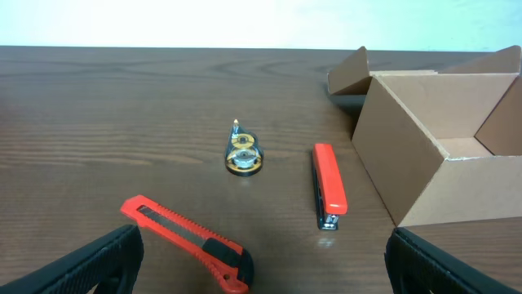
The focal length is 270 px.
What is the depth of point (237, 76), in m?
0.48
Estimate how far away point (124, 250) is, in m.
0.09
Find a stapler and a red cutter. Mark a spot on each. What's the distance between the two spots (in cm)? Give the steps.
Stapler: at (330, 196), depth ≈ 23.9 cm
Red cutter: at (223, 256), depth ≈ 22.4 cm
Difference across the image ≈ 10.6 cm
Depth difference = 23.9 - 22.4 = 1.5 cm
Distance = √(difference across the image² + depth difference²) = √(10.6² + 1.5²) = 10.7 cm
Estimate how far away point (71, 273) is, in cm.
6.3
